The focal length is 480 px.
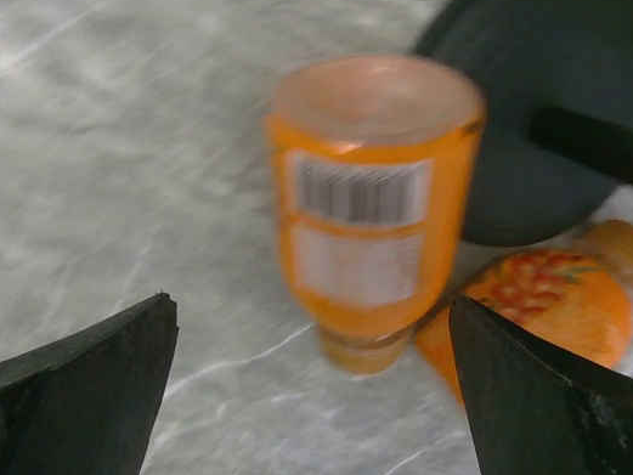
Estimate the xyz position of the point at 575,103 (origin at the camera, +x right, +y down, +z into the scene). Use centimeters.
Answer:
(10.0, -5.2, 18.2)

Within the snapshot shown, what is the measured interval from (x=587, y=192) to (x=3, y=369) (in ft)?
0.694

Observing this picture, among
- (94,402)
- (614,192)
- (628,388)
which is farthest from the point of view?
(614,192)

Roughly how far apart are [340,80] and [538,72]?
82 millimetres

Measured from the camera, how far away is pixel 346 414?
0.258 metres

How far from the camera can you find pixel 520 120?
0.595 ft

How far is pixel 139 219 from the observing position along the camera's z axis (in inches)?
7.49

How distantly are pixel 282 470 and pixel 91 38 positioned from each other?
9.17 inches

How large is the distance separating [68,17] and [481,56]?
14.1 centimetres

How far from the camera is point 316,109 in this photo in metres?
0.134

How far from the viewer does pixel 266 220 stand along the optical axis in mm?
200

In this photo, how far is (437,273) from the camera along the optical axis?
5.97 inches

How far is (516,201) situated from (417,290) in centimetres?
7.7

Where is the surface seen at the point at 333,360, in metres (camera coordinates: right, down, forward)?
(0.007, 0.051, 0.198)

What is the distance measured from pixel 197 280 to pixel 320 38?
110mm

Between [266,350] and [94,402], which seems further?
[266,350]

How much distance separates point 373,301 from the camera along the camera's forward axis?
150mm

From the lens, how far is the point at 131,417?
11.7 centimetres

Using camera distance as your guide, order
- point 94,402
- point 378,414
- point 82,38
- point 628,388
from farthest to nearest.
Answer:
point 378,414
point 82,38
point 94,402
point 628,388

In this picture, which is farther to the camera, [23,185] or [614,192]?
[614,192]

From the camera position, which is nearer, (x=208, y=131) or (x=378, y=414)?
(x=208, y=131)

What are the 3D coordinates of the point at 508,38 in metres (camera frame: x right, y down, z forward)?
(0.069, -0.072, 0.169)

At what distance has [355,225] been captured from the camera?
0.131 metres
